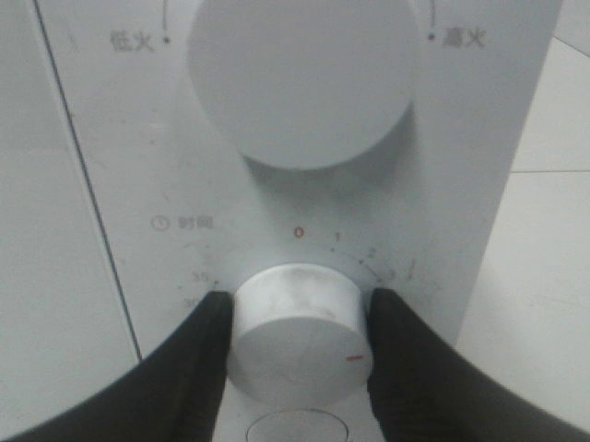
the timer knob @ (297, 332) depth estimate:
10.6 cm
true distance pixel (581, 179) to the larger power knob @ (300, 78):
41.1 cm
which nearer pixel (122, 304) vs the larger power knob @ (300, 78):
The larger power knob @ (300, 78)
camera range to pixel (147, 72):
8.9 cm
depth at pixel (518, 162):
41.7 cm
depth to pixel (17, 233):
11.0 cm
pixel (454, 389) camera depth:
7.5 cm
